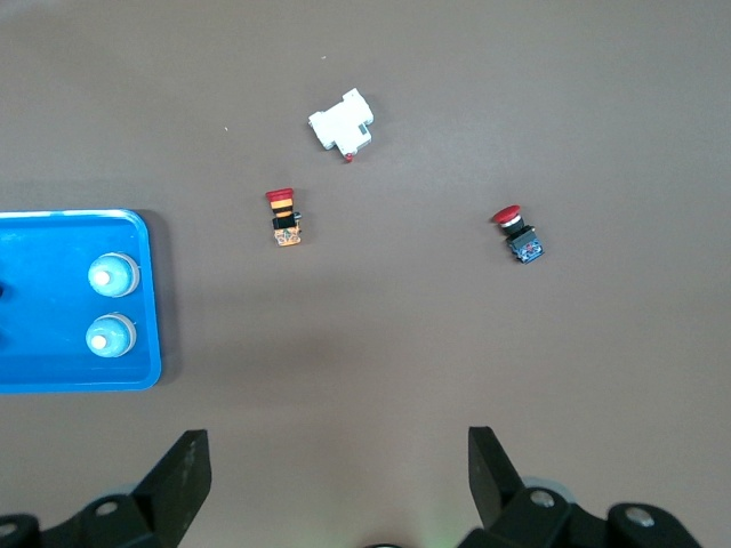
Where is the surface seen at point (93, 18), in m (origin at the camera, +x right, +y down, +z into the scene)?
(-0.375, -0.351, 0.597)

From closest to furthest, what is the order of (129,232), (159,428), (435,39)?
1. (435,39)
2. (129,232)
3. (159,428)

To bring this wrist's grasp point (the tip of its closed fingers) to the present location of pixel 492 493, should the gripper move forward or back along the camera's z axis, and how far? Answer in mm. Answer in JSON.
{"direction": "back", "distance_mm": 44}

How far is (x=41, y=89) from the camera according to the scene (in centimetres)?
61.2

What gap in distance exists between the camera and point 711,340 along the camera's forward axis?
654 millimetres

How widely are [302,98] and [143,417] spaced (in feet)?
1.765

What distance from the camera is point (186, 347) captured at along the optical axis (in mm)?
666

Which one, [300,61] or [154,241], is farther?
[154,241]

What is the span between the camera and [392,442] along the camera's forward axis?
2.249ft

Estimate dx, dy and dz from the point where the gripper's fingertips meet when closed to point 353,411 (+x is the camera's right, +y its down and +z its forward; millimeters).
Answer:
(-12, 149, 514)

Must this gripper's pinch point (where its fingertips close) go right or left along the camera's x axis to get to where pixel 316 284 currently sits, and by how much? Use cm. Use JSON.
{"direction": "left", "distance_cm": 6.4}

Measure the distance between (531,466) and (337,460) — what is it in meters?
0.305

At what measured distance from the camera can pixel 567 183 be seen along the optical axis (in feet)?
2.042

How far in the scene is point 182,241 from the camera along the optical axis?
64.1cm

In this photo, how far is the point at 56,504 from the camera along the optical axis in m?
0.708

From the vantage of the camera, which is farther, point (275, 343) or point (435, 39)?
point (275, 343)

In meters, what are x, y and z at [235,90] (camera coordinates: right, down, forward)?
(-0.183, -0.256, 0.609)

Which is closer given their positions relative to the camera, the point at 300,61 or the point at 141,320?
the point at 300,61

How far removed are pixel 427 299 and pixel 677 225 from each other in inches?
14.73

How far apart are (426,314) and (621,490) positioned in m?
0.426

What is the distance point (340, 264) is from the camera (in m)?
0.644

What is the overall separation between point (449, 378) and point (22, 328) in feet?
2.130

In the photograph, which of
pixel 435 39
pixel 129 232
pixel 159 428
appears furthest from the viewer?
pixel 159 428

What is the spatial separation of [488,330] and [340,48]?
0.450m

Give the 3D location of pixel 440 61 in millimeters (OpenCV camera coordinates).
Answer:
(98, -293, 600)

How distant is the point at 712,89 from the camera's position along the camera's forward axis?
1.972 ft

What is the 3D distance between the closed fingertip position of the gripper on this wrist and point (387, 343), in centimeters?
50.1
